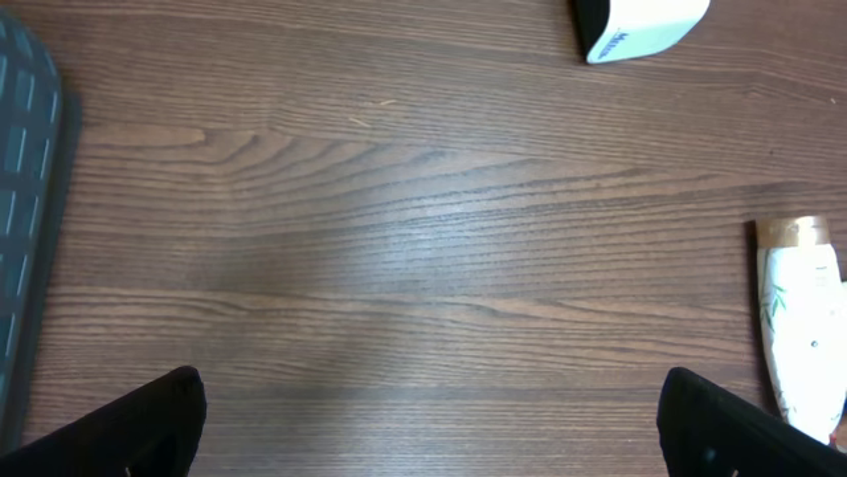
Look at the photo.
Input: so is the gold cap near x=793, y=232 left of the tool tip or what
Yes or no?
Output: No.
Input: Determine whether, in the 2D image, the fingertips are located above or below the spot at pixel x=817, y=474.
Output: Above.
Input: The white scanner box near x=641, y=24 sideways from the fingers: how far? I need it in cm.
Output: right: 16.7
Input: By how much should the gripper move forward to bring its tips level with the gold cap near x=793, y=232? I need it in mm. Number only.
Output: 253
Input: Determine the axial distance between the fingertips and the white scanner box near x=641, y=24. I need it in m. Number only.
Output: 0.301
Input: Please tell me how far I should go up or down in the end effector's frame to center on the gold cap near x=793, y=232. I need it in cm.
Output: down: 7.9
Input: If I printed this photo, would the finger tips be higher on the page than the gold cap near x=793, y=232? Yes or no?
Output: No.
